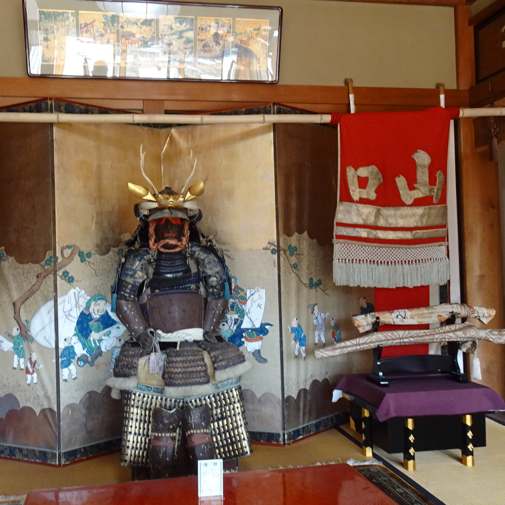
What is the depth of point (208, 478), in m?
1.347
